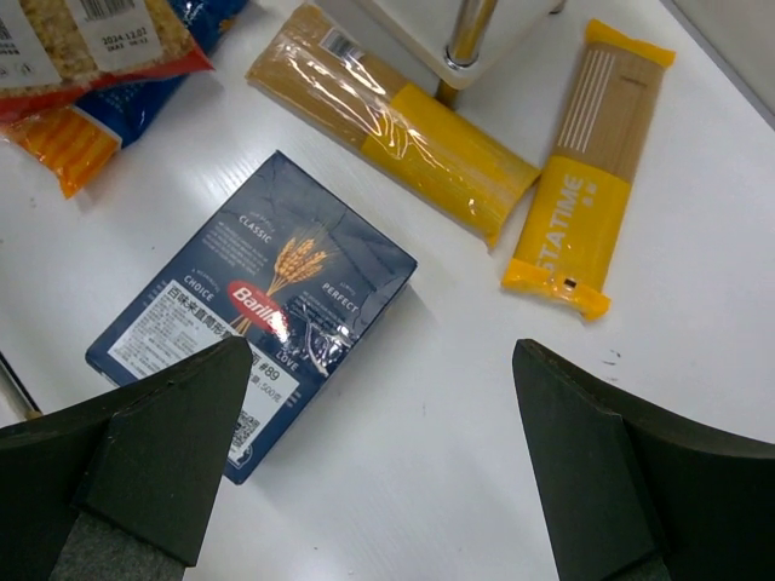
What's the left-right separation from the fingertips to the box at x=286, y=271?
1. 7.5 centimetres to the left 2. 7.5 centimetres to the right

1. 7.5 centimetres to the left

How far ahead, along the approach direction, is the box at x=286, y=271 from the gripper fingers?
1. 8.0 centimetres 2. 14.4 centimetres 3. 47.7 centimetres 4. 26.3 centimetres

2. 14.4 centimetres

